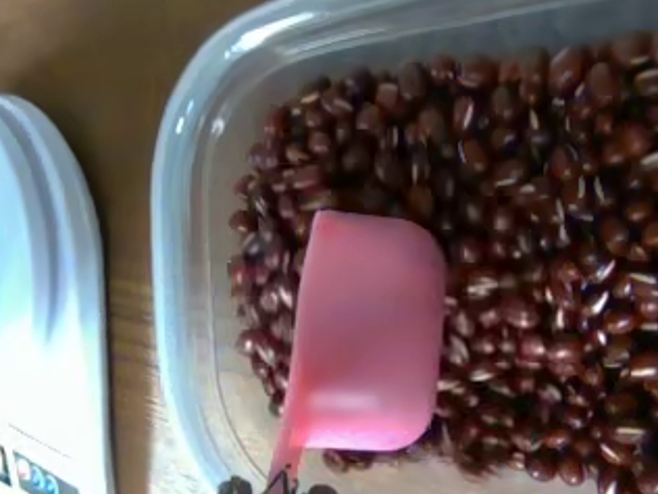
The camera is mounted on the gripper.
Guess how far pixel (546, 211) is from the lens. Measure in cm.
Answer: Roughly 13.3 centimetres.
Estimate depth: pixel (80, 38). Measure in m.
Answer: Roughly 0.303 metres.
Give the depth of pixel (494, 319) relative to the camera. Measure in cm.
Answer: Roughly 14.1 centimetres.
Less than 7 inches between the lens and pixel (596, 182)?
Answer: Yes.
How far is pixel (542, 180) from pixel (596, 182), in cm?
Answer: Roughly 1.0 centimetres.
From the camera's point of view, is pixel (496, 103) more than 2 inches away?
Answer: Yes.
